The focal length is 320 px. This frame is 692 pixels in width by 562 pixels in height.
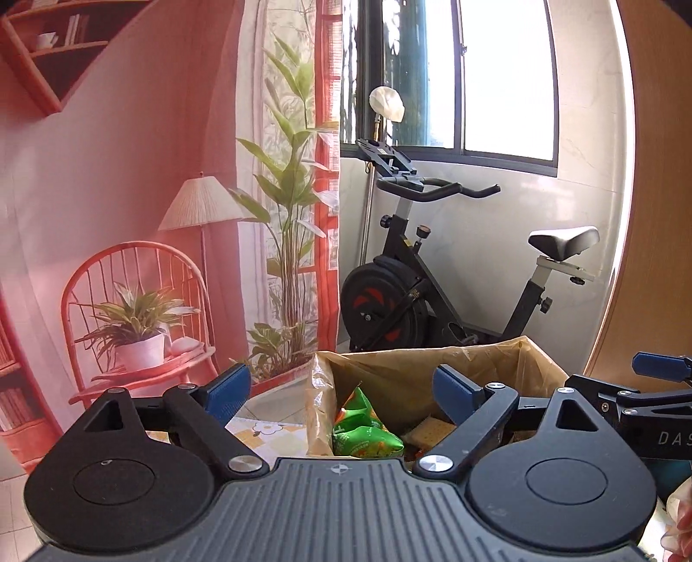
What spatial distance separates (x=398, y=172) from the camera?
41.75 inches

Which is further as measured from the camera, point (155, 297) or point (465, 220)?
point (465, 220)

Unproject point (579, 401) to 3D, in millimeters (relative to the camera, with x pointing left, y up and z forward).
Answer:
(-74, -34, 77)

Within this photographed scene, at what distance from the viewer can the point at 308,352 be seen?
3.630ft

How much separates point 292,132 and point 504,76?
3.074 feet

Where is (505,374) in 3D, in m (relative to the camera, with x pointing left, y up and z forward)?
(-0.212, -0.105, 0.373)

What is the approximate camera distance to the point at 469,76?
43.91 inches

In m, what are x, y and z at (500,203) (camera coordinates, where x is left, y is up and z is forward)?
(-0.603, 0.339, 1.096)

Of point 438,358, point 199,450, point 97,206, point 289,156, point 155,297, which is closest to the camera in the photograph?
point 199,450

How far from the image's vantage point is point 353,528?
1.72 inches

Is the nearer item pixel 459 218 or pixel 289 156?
pixel 289 156

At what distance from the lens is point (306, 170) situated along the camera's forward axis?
89.2 cm

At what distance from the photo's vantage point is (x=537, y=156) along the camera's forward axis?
1.016 meters

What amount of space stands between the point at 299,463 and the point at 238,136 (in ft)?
2.675

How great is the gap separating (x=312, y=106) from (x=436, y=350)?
31.08 inches

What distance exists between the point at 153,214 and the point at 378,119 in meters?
1.190

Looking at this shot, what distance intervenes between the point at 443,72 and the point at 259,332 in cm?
137.0

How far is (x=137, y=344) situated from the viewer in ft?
2.197

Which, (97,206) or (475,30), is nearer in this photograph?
(97,206)

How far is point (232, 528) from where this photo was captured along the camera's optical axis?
4.2 cm

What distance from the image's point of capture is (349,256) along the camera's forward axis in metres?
1.470

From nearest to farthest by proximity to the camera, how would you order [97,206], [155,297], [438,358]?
[438,358], [97,206], [155,297]

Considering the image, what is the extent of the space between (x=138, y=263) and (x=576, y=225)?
4.423 ft
